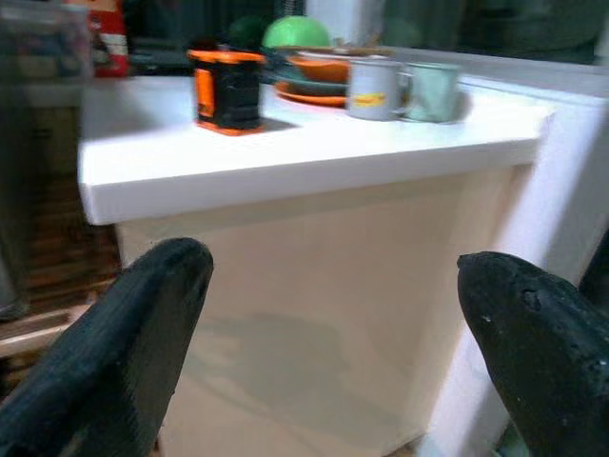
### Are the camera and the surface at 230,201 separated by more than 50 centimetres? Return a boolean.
false

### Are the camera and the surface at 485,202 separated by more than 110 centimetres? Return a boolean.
false

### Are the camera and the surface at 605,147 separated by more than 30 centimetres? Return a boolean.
true

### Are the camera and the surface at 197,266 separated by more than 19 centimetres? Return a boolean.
false

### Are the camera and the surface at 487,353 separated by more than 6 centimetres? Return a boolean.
true

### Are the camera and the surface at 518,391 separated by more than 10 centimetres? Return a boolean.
false

